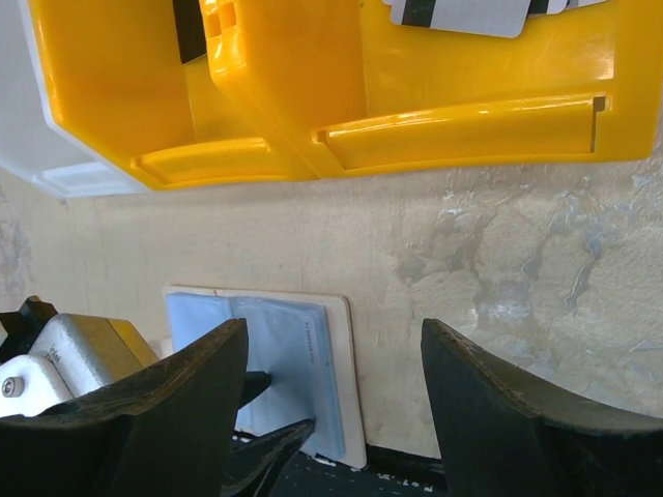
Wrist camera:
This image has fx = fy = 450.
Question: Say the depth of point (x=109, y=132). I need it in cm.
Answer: approximately 23.1 centimeters

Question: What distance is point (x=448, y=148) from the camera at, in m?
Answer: approximately 0.158 meters

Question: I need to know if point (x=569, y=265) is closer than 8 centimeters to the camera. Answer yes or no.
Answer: no

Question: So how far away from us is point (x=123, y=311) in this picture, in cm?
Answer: approximately 37.7 centimeters

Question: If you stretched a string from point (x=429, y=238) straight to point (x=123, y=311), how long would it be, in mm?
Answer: approximately 282 millimeters

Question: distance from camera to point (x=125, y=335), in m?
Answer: approximately 0.137 meters

